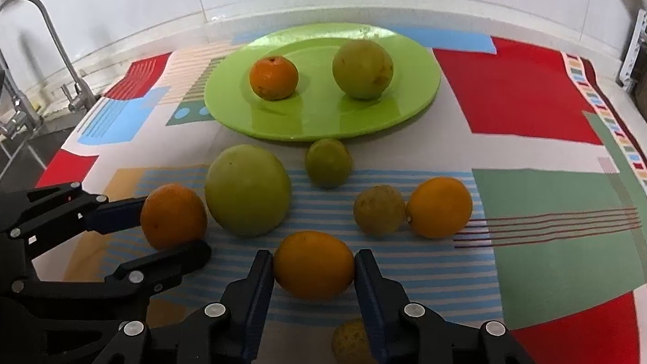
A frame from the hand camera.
the small green fruit at pixel (328, 162) aperture needed (cm)	2.8
dist the large orange at pixel (173, 216) to the green plate at pixel (418, 87) (cm)	20.0
camera proximity the small green fruit at pixel (328, 162) vs the green plate at pixel (418, 87)	small green fruit
est. distance the big green fruit at pixel (248, 189) to the small green fruit at pixel (328, 162) (cm)	5.1
